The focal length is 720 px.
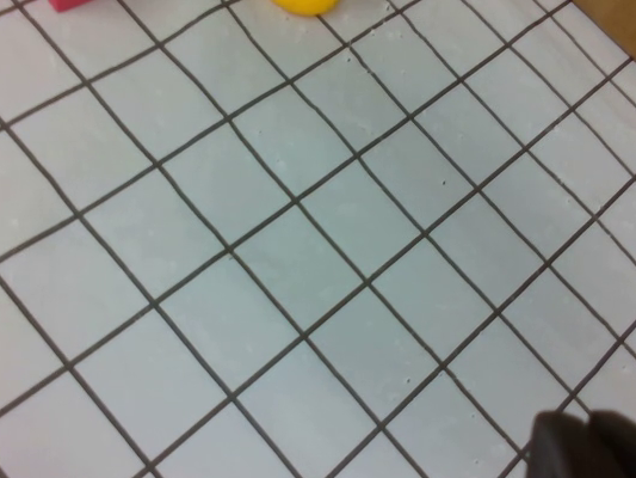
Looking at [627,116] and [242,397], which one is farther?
[627,116]

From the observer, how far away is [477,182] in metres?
0.357

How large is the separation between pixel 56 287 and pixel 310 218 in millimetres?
111

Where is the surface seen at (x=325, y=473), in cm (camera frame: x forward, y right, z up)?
(27.9, 0.3, -9.1)

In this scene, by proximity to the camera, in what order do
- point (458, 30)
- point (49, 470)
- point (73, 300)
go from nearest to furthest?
point (49, 470) → point (73, 300) → point (458, 30)

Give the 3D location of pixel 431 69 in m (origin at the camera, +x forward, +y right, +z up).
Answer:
(0.377, 0.058, 0.086)

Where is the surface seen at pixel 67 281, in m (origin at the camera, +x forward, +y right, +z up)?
(0.279, -0.098, -0.017)

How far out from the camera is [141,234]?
0.971 feet

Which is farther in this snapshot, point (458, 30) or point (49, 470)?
point (458, 30)

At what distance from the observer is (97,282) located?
28.3cm

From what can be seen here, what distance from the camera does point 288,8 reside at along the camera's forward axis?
1.188 ft

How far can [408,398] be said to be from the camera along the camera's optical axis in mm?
302

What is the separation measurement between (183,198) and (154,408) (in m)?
0.089

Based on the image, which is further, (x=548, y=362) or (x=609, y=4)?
(x=609, y=4)

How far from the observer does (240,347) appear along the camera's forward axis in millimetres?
289

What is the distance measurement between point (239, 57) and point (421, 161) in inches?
3.92

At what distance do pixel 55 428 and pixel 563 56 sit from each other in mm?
321

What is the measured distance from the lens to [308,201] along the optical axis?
0.325m

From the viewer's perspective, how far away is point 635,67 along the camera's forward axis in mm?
421

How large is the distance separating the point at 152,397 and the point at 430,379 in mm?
117

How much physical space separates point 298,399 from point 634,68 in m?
0.278

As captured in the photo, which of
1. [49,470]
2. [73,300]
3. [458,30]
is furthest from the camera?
[458,30]

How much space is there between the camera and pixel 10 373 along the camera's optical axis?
260 mm
